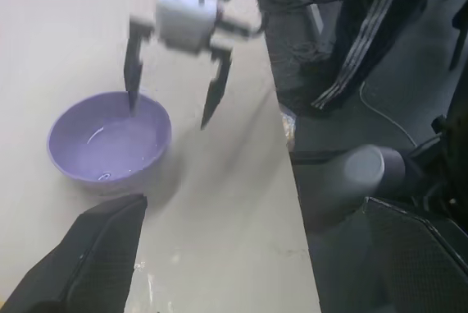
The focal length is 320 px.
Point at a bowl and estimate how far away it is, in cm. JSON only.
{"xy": [98, 144], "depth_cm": 37.2}
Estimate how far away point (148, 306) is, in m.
0.309
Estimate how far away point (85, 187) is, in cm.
37.2
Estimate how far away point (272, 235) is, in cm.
35.3
